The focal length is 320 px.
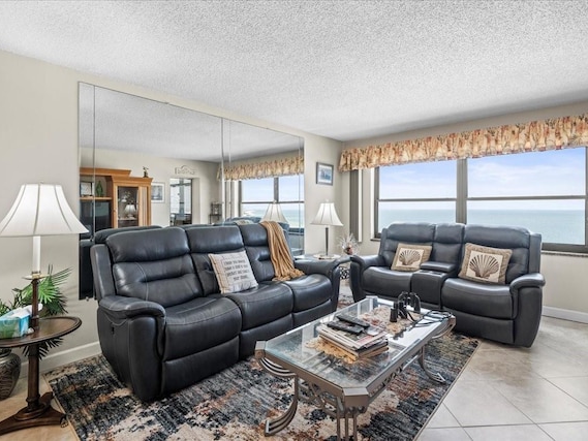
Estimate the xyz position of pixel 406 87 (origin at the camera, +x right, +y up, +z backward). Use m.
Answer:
(1.06, 1.25, -2.96)

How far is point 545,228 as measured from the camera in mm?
3639

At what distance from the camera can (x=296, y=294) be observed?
295cm

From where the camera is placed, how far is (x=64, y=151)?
264cm

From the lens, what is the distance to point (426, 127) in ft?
14.2

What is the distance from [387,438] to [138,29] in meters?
2.81

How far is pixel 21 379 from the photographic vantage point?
2.40m

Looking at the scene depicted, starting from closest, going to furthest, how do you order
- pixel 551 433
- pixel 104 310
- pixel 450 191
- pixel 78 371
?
pixel 551 433 < pixel 104 310 < pixel 78 371 < pixel 450 191

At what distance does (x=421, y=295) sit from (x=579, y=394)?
54.9 inches

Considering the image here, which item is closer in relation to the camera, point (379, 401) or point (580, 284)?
point (379, 401)

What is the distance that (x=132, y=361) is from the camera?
1983 mm

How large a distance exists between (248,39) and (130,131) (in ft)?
5.20

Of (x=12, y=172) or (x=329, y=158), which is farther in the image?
(x=329, y=158)

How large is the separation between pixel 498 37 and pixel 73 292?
3.70 meters

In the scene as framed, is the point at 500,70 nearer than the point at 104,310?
No

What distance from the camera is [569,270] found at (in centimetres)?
338

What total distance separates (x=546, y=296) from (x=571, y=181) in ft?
4.40

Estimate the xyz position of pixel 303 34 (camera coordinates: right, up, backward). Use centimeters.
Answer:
(6, 122, -210)

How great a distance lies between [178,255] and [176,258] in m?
0.03

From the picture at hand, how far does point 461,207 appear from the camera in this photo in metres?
4.23

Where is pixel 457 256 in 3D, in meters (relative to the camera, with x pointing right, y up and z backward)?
(1.88, -0.42, -3.61)

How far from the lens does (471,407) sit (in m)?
1.91

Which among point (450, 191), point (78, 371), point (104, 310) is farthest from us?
point (450, 191)
